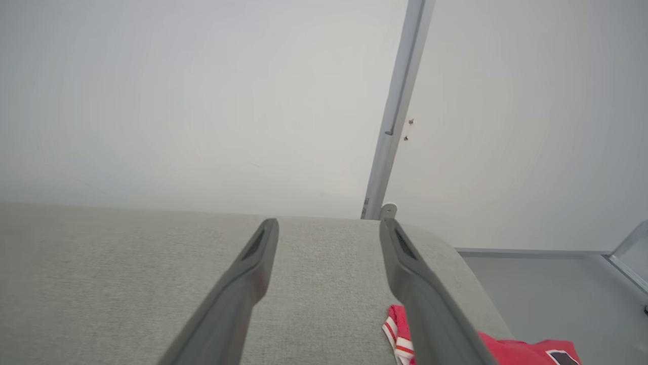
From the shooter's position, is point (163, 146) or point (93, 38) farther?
point (163, 146)

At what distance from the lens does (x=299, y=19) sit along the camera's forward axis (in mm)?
414

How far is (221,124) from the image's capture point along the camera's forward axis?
49.6 centimetres

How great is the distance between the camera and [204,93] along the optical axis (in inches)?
18.15

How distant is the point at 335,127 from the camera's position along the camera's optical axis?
0.525m

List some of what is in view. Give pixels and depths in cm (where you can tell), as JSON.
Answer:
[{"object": "grey floor", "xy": [547, 289]}, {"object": "grey metal post", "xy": [395, 111], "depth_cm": 53.7}]

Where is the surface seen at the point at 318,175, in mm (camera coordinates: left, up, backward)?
(10, 9, -581)

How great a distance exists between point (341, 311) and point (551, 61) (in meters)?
0.676

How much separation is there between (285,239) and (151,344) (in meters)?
0.197

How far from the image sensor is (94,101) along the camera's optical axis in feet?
1.461

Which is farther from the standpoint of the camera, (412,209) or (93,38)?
(412,209)

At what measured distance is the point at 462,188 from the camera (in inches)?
26.65

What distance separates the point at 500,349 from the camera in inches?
8.91

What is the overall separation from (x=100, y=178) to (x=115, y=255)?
0.309 metres

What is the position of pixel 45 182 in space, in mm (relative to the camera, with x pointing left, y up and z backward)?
(594, -7, -508)

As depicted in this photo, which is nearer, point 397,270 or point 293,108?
point 397,270

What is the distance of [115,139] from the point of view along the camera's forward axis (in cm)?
48.5

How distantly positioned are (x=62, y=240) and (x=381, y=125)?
573 millimetres
